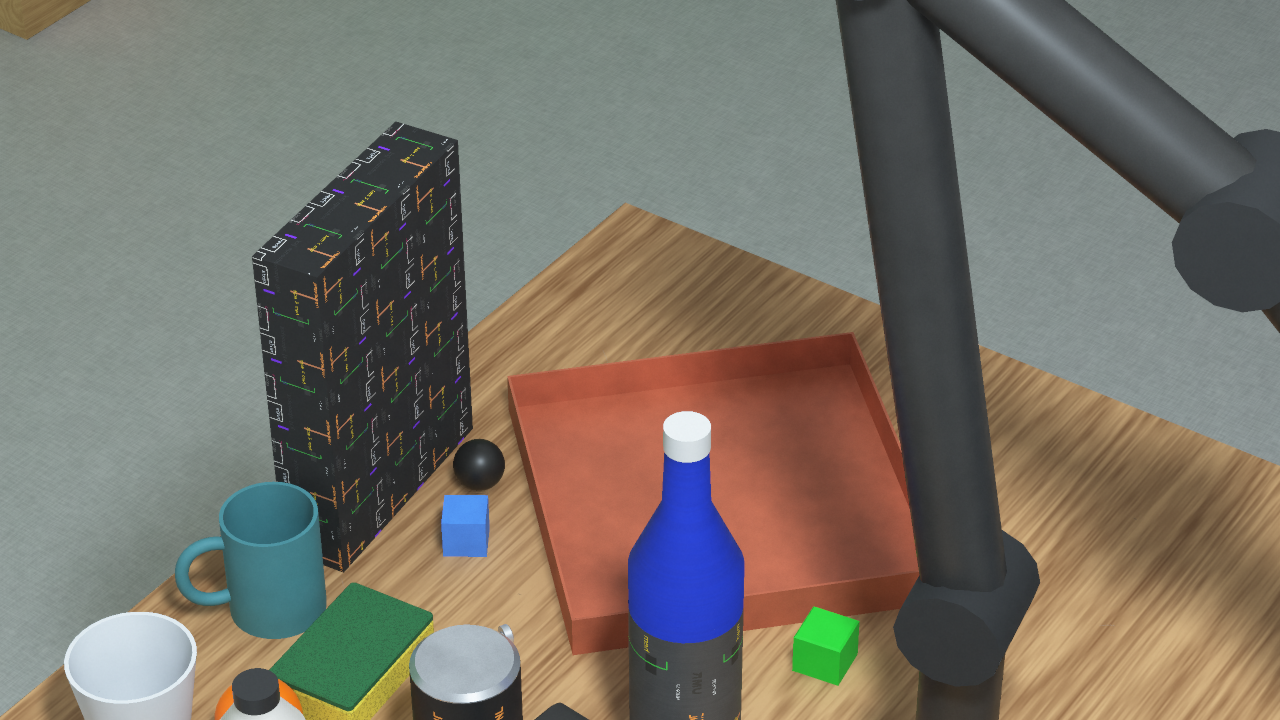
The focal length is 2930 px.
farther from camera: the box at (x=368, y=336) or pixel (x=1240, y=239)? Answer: The box at (x=368, y=336)
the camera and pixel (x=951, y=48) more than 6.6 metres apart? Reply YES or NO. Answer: NO
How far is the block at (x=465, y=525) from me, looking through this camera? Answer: 2.17 metres
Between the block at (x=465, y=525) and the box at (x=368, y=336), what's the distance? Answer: 0.17 metres
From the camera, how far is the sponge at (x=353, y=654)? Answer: 2.06 metres
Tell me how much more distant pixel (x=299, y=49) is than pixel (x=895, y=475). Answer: 2.12 metres
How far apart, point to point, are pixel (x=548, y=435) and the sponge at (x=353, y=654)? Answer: 0.31 metres
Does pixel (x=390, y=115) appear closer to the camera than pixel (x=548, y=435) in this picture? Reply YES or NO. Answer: NO
